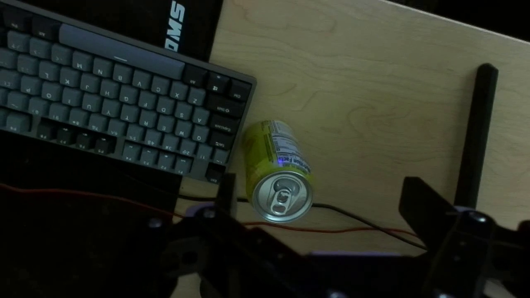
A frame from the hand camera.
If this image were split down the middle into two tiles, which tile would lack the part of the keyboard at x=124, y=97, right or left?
right

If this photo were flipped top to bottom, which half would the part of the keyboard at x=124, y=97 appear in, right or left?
left

